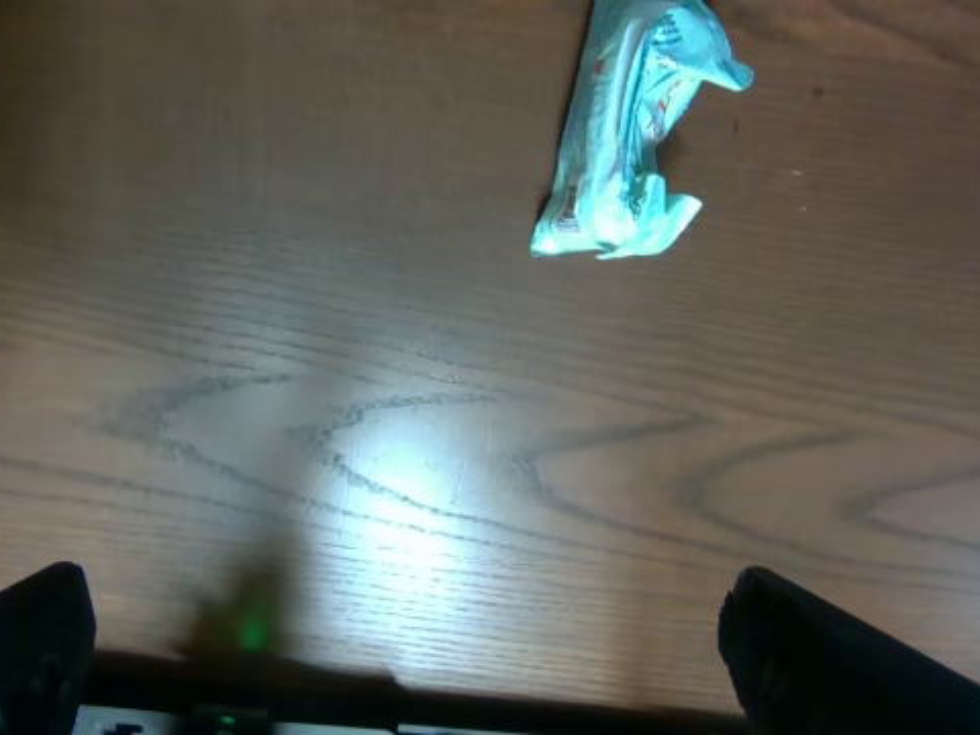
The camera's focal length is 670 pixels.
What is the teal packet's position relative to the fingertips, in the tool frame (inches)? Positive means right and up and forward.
[4, 3, 8]
